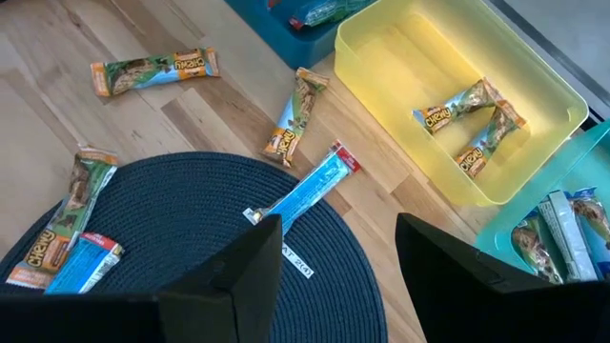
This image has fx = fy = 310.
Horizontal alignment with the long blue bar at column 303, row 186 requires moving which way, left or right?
left

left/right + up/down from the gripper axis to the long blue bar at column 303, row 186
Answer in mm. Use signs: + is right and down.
-17, 72

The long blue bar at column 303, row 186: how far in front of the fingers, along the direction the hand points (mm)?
199

